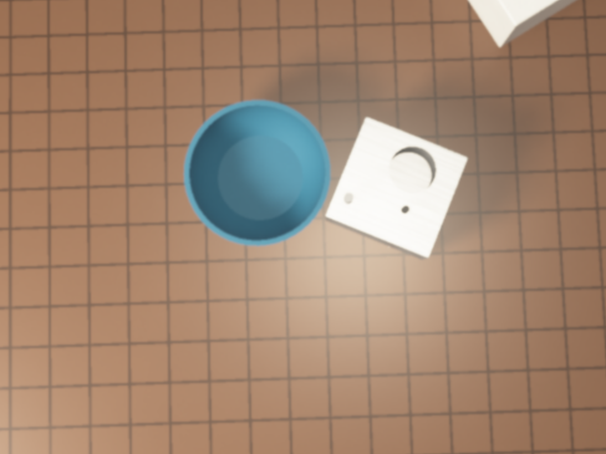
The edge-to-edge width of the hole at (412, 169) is 33 mm.
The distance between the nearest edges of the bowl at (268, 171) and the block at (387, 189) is 4 mm.
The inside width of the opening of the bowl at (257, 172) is 96 mm.
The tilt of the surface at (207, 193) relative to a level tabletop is 58 degrees.
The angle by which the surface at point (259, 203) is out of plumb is 90 degrees.
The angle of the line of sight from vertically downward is 3 degrees.
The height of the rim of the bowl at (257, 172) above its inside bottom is 36 mm.
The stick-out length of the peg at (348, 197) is 21 mm.
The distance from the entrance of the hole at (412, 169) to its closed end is 39 mm.
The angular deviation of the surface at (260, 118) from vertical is 28 degrees.
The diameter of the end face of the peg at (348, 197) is 7 mm.
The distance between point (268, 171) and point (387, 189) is 98 mm.
